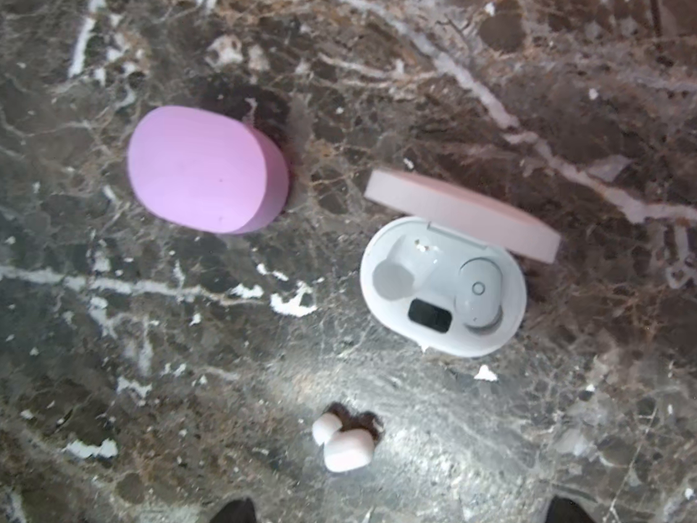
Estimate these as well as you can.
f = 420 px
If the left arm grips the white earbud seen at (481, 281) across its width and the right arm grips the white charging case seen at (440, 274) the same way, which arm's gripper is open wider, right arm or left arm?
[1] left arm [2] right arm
2
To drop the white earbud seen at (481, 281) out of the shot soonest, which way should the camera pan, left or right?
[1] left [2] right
1
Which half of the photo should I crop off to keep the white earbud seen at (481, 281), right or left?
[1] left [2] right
1
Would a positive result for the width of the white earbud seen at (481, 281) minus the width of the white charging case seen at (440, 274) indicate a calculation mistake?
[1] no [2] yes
2
